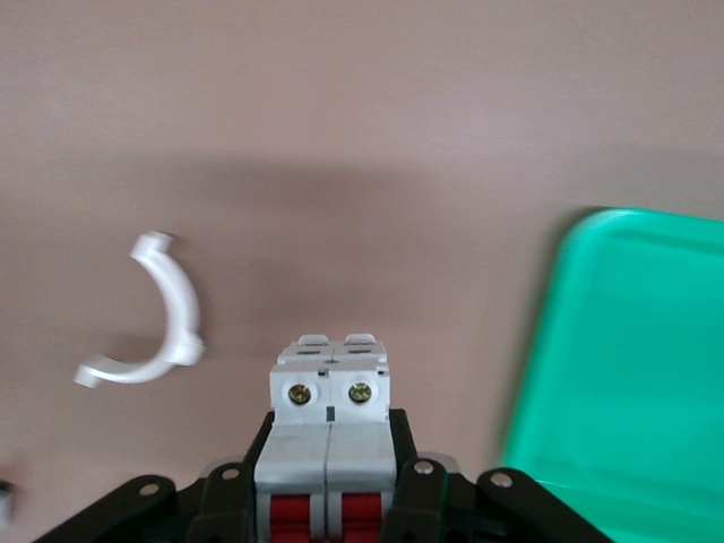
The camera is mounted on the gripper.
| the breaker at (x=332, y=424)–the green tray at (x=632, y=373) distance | 31 cm |
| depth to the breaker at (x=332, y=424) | 13 cm |
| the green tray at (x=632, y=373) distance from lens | 34 cm |
